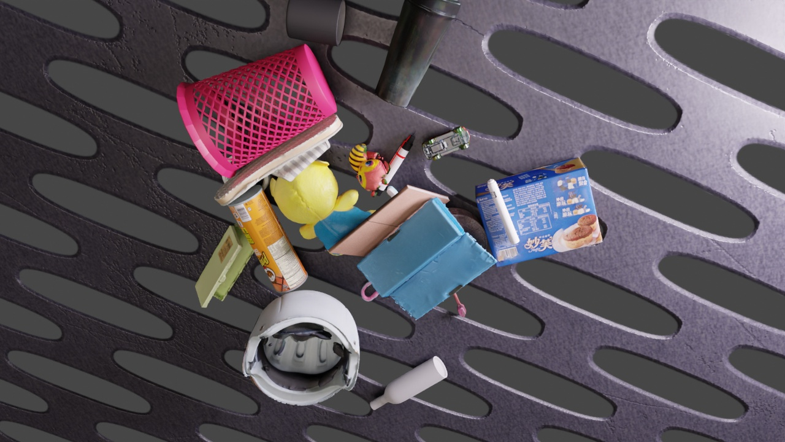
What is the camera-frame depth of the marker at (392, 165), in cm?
108.5
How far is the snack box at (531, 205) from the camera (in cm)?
107.1
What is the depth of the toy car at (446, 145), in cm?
105.0
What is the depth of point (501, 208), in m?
1.024
